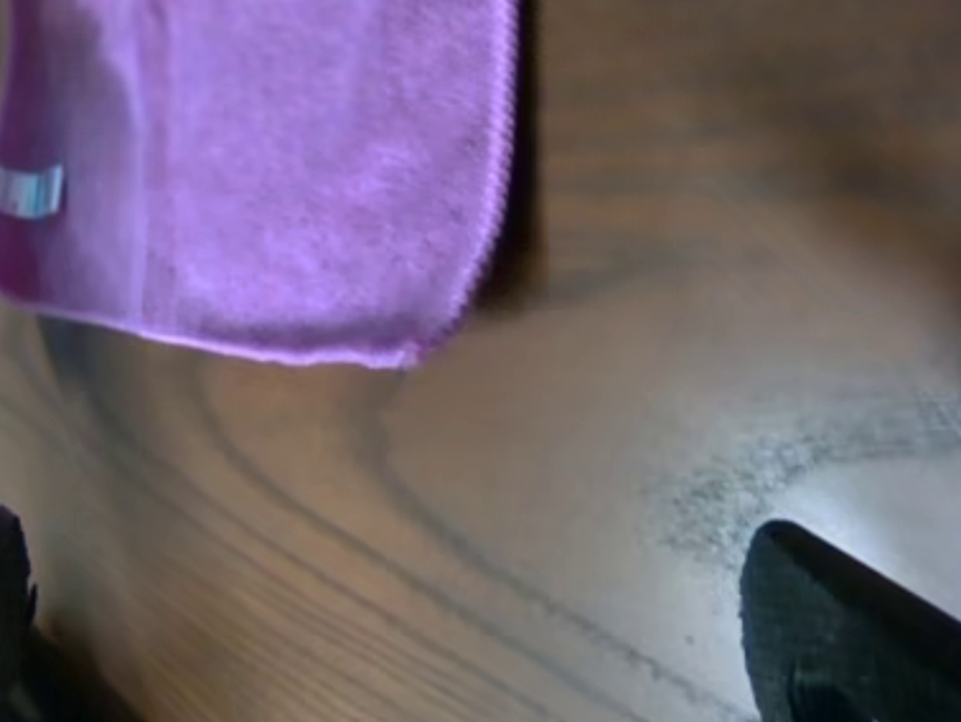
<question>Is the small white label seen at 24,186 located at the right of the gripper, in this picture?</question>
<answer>No</answer>
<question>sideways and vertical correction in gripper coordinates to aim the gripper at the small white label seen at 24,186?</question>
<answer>Left by 15.6 cm and down by 4.2 cm</answer>
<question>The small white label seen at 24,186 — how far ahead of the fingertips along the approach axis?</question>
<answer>About 26.9 cm</answer>
